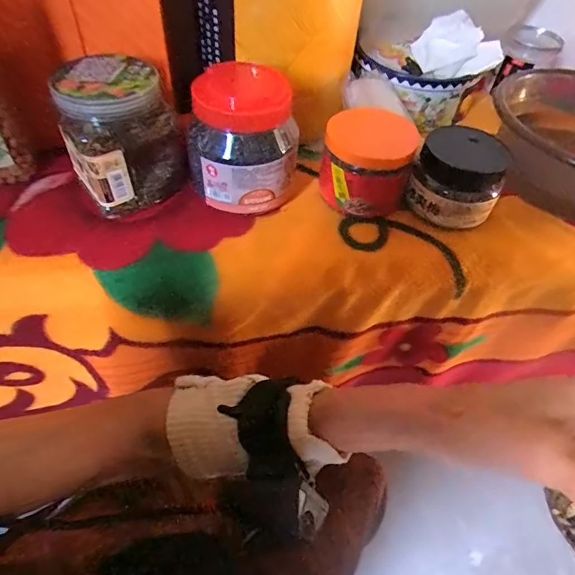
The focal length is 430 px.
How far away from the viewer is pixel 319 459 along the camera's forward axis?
27.6 centimetres

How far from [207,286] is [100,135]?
0.571 feet

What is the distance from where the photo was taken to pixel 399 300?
1.600 ft

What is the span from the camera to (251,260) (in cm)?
45.0

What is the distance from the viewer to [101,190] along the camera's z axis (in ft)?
1.432

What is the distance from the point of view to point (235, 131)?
0.409 m

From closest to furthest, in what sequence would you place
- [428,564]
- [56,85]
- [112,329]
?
[56,85], [112,329], [428,564]

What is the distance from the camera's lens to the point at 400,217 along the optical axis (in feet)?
1.631

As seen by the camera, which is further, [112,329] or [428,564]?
[428,564]

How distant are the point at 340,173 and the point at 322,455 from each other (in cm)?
29.6

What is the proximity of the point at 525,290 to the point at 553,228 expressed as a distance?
7.7cm

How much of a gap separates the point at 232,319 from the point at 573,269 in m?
0.402

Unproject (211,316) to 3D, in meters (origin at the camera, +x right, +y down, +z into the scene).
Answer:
(-0.082, 0.032, 0.465)

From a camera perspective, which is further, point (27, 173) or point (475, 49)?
point (475, 49)

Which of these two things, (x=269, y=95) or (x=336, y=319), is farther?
(x=336, y=319)

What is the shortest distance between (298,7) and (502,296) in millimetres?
409

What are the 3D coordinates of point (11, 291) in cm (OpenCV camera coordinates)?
(-26.0, 0.4, 40.5)

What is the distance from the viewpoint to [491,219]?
488mm

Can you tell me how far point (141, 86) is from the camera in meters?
0.399

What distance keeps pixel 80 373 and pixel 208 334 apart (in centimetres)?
18.3

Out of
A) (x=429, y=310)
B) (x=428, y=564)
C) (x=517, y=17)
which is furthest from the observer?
(x=428, y=564)

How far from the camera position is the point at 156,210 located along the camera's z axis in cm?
47.2

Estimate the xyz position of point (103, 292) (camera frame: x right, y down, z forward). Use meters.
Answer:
(-0.180, 0.005, 0.422)
